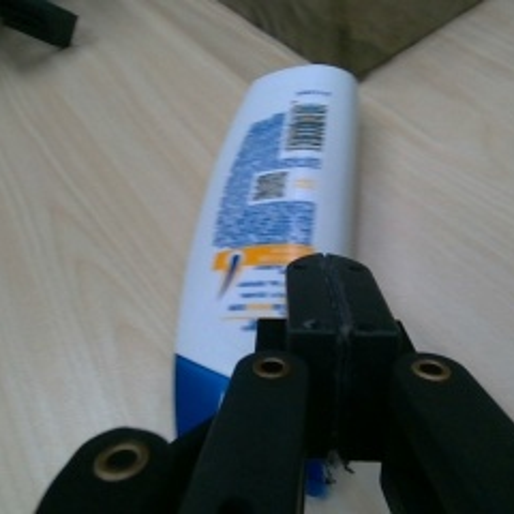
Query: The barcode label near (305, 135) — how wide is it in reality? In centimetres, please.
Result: 1.4cm
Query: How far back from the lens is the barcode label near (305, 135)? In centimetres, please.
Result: 17.8cm
